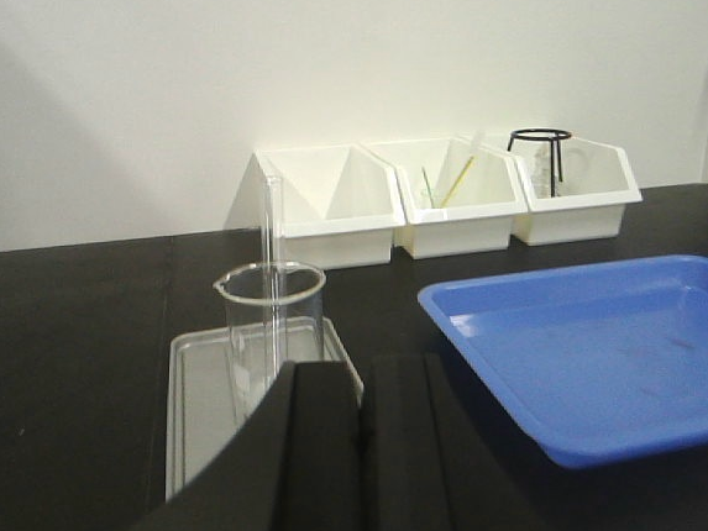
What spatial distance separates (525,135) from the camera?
0.881 m

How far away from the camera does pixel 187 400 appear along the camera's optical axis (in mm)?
473

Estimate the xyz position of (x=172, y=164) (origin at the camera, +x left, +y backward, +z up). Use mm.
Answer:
(253, -849, 140)

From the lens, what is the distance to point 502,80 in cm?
92.2

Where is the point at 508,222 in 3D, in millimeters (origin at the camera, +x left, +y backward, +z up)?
(-193, -759, 53)

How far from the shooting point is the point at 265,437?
89mm

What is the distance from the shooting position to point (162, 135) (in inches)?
32.79

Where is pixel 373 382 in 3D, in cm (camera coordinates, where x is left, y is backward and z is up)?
(-0.3, -10.5, -2.0)

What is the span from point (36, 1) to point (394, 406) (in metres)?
0.836

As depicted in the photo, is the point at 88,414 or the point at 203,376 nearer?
the point at 88,414

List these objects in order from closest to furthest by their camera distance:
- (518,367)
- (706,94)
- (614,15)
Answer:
1. (518,367)
2. (614,15)
3. (706,94)

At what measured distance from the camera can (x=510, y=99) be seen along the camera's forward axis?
936mm

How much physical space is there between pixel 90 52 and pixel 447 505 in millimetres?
840

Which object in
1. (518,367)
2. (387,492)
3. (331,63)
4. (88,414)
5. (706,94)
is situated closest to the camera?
(387,492)

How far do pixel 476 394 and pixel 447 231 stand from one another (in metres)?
0.309

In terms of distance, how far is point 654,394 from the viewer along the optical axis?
0.461 m

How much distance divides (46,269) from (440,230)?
48.9 centimetres

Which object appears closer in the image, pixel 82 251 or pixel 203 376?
pixel 203 376

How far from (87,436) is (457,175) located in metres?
0.605

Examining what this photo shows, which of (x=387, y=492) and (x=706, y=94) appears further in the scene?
(x=706, y=94)

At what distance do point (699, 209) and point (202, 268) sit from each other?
2.388 ft

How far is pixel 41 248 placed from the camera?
0.836m

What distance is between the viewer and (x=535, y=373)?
496 mm
